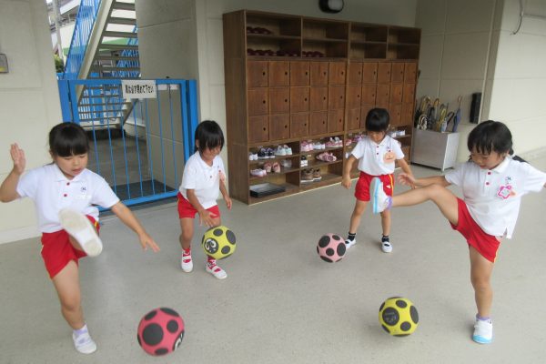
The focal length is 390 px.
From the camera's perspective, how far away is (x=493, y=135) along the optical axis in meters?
1.97

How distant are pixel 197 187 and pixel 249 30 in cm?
250

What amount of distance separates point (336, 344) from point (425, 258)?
1394 millimetres

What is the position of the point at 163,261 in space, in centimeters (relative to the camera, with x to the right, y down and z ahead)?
(-89, 64, 317)

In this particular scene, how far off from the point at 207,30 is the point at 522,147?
621 centimetres

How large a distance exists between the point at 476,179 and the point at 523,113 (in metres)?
5.97

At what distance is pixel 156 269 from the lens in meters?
3.03

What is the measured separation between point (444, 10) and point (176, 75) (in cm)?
445

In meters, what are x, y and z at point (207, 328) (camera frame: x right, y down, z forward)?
(-0.39, 0.87, 2.33)

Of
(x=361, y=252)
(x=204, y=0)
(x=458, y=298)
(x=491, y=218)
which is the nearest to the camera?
(x=491, y=218)

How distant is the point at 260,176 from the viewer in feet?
15.6

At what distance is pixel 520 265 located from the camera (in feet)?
10.2

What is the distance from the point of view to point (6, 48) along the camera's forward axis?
10.7 ft

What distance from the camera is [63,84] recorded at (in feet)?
11.8

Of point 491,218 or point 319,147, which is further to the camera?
point 319,147

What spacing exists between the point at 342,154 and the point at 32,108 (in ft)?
12.2

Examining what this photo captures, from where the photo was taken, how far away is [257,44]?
4.71 m

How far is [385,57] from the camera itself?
5.76 metres

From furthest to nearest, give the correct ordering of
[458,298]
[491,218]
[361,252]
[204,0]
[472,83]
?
1. [472,83]
2. [204,0]
3. [361,252]
4. [458,298]
5. [491,218]

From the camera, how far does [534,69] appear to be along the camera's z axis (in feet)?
22.3

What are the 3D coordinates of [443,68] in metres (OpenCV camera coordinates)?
(2.80, -1.86, 6.42)

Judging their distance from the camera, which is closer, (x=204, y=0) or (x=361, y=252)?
(x=361, y=252)

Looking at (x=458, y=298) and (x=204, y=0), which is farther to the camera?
(x=204, y=0)
